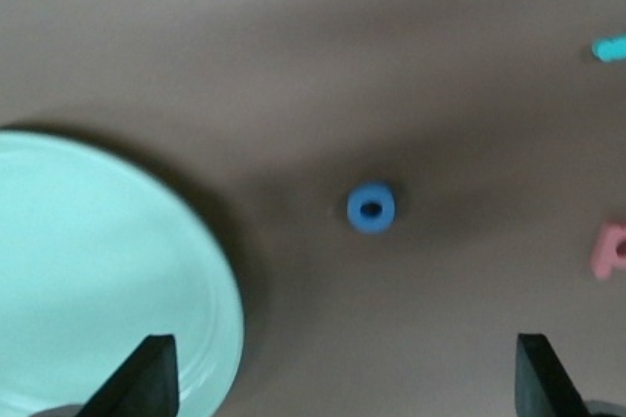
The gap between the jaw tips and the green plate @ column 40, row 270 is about 207 mm.
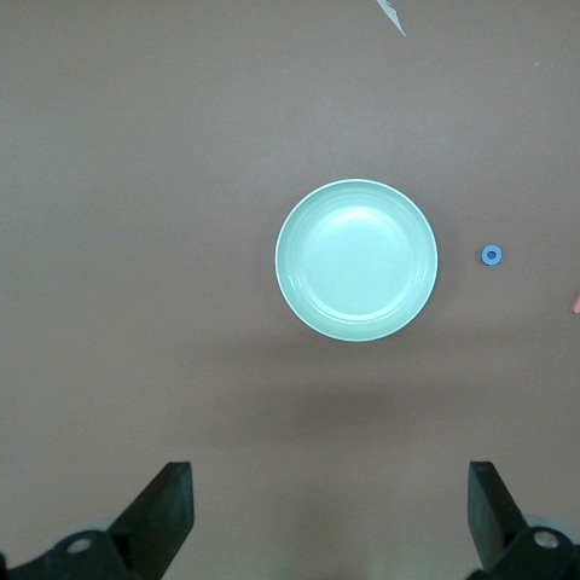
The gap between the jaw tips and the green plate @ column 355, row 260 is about 434 mm.
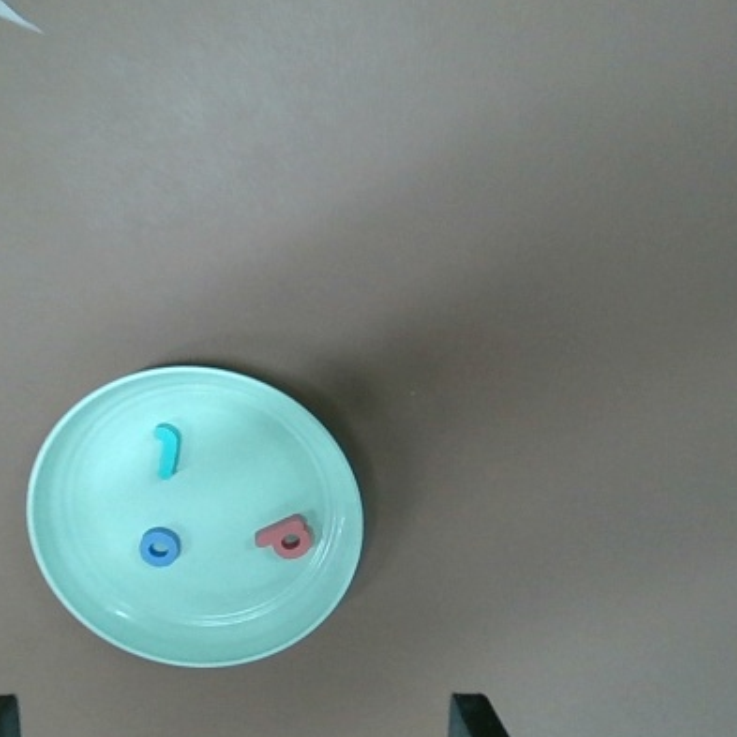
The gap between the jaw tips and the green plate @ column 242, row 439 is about 265 mm.
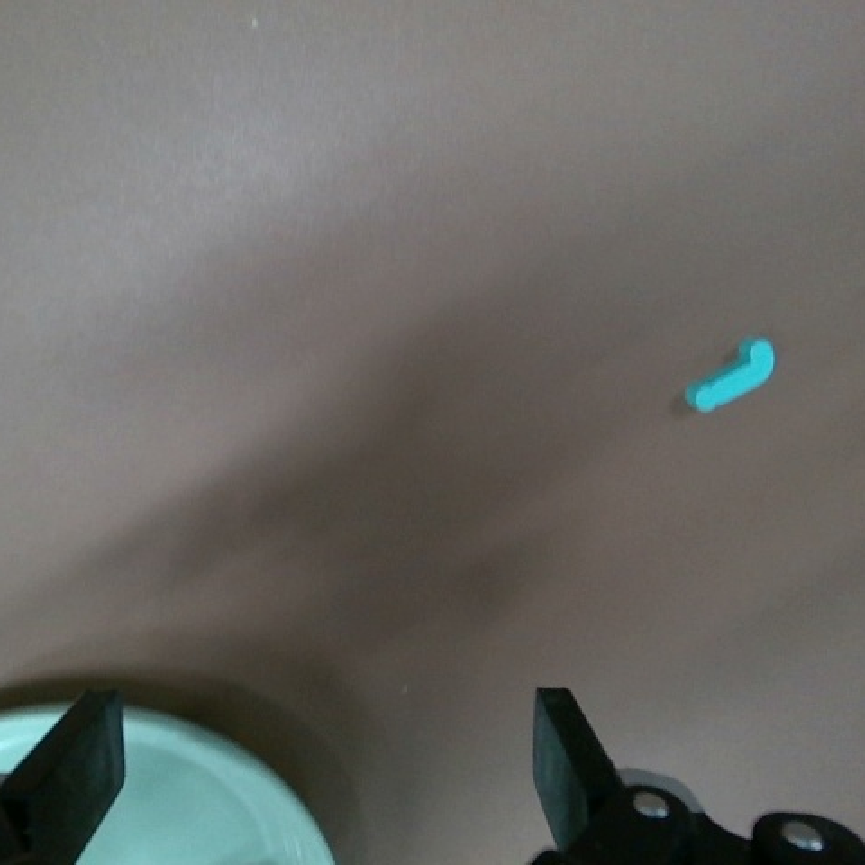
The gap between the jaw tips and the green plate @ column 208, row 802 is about 140 mm.
